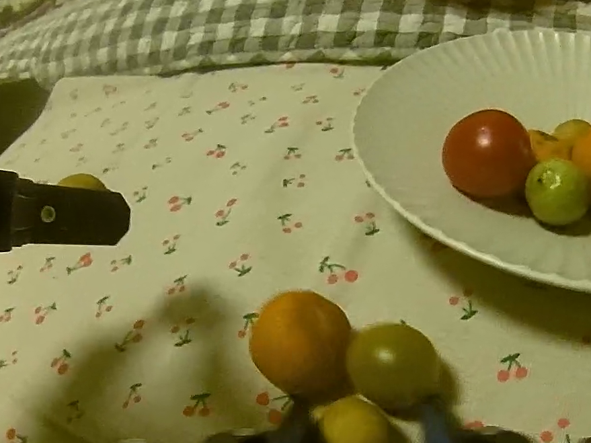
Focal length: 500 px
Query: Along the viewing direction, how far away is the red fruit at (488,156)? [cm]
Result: It's about 19.0 centimetres away.
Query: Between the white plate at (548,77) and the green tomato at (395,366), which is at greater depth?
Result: That's the white plate.
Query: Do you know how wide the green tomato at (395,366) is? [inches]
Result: Maybe 1.2 inches.
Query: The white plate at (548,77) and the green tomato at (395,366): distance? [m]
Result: Roughly 0.208 metres.
